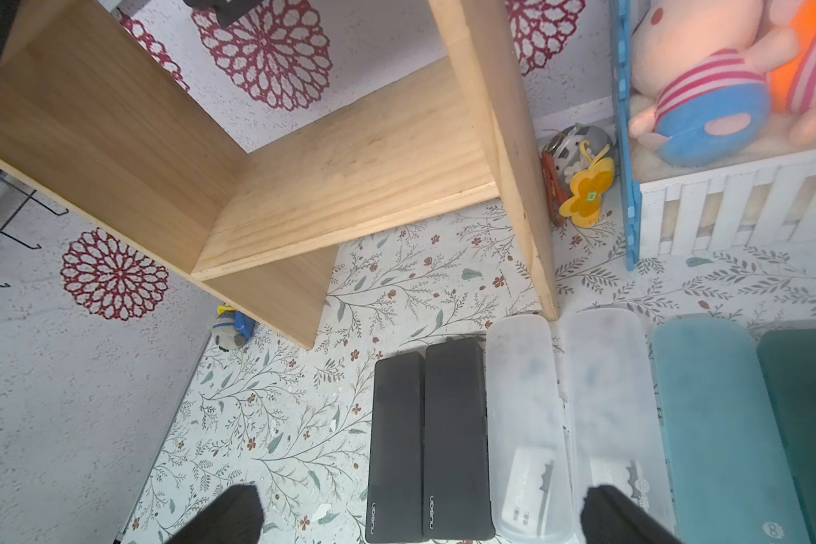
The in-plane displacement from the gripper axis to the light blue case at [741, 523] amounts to 24.2 cm right and 16.9 cm down.
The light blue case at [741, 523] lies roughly 31.5 cm from the fingertips.
